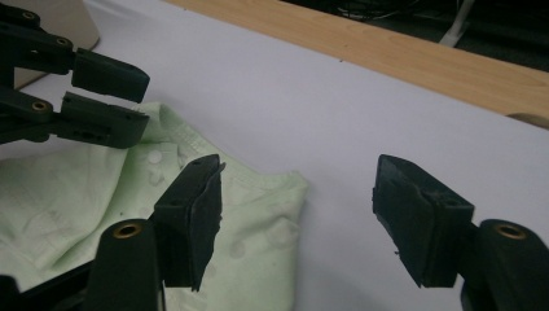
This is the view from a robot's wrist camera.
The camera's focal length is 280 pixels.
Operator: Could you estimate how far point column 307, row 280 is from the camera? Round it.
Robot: 6 inches
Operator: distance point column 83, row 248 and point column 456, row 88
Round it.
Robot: 12 inches
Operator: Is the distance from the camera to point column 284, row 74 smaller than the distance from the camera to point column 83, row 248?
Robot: no
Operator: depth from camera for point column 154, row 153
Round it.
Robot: 7 inches
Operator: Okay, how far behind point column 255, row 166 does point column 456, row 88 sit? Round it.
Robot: 2 inches
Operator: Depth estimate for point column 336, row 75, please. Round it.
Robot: 9 inches
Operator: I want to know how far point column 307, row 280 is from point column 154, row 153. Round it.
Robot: 5 inches
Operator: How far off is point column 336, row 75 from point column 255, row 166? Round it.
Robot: 4 inches
